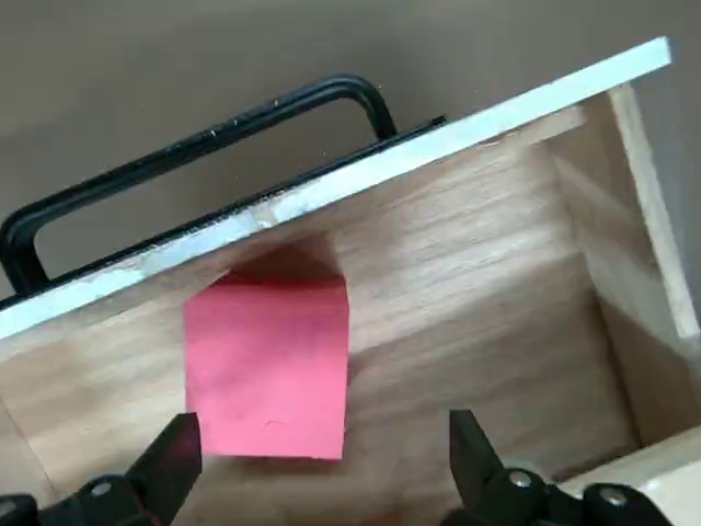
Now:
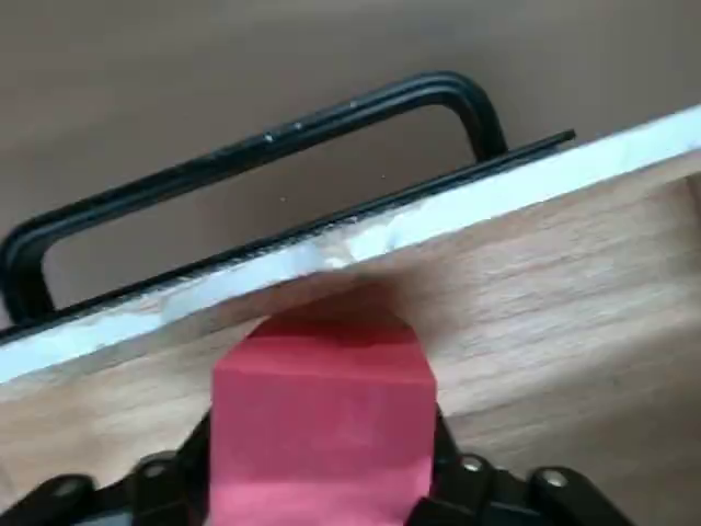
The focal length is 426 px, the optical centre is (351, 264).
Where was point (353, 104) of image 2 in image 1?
[276, 103]
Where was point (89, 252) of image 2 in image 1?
[59, 235]
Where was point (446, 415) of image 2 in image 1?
[375, 345]
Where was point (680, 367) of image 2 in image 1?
[550, 293]
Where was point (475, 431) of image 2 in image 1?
[398, 355]
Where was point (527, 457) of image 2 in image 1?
[439, 372]
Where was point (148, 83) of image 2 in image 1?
[100, 75]
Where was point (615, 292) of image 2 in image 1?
[498, 238]
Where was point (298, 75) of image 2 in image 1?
[241, 63]
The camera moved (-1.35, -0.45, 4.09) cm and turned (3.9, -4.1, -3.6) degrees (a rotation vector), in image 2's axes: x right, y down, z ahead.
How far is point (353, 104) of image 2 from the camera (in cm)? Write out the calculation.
In image 1: (276, 103)
Lens distortion: small
Corrected for the turn = (276, 103) rotated by (-3.9, 4.1, 3.6) degrees = (317, 133)
Shift in x = 317 - 353 = -36 px
Pixels from centre = 317 - 351 = -34 px
Depth = (focal length * move right - pixels from centre * move ahead) / shift = (426 * (-1.35) - (-34) * 4.09) / (-36) = (-575.1 - (-139.06)) / (-36) = -436.04 / (-36) = 12.1 cm
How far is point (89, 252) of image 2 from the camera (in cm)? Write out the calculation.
In image 1: (59, 235)
Lens distortion: small
Corrected for the turn = (59, 235) rotated by (-3.9, 4.1, 3.6) degrees = (104, 248)
Shift in x = 104 - 89 = 15 px
Pixels from centre = 104 - 351 = -247 px
Depth = (focal length * move right - pixels from centre * move ahead) / shift = (426 * (-1.35) - (-247) * 4.09) / 15 = (-575.1 - (-1010.23)) / 15 = 435.13 / 15 = 29.0 cm
